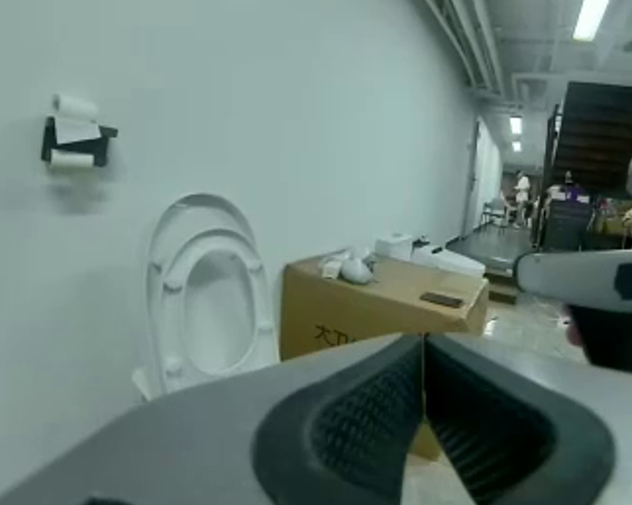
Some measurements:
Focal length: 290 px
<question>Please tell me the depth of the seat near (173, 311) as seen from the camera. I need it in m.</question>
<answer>0.72 meters.</answer>
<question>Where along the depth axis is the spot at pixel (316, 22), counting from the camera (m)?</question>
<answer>1.12 meters.</answer>
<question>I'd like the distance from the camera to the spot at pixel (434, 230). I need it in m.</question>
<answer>3.23 meters.</answer>
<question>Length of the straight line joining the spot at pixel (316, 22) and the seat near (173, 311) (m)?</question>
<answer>1.25 meters.</answer>
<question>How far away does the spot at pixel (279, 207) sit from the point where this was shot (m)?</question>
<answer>1.31 meters.</answer>
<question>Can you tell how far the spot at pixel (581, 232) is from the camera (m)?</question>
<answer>2.46 meters.</answer>
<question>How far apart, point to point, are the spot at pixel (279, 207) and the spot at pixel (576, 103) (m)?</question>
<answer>4.23 meters.</answer>
